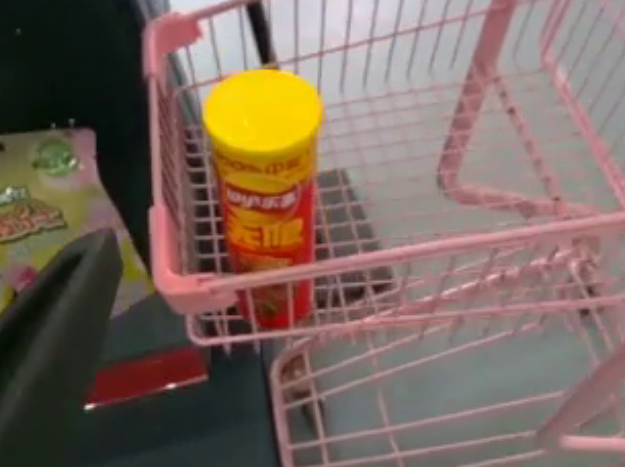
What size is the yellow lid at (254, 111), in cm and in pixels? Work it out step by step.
Actual size ≈ 6.7 cm
Endpoints: (207, 102), (317, 124)
Apparent size = sqrt((317 - 207)^2 + (124 - 102)^2) = 112 px
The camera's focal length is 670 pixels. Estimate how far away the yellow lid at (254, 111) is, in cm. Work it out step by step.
Distance = focal length * actual size / apparent size = 670 * 6.7 / 112 = 40.1 cm
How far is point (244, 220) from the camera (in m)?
0.427
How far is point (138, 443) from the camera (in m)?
1.033
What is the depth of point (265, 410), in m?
1.031
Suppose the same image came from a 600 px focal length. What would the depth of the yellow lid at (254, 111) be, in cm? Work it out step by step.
Distance = focal length * actual size / apparent size = 600 * 6.7 / 112 = 35.9 cm
